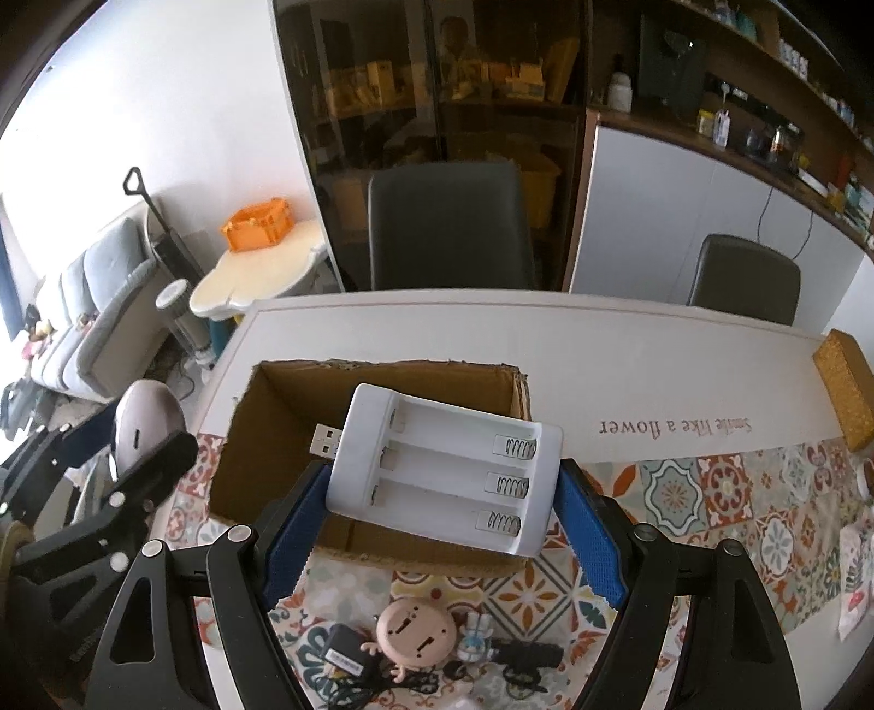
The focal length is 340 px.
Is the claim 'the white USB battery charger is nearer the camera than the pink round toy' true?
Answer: yes
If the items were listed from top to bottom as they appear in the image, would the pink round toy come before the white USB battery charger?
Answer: no
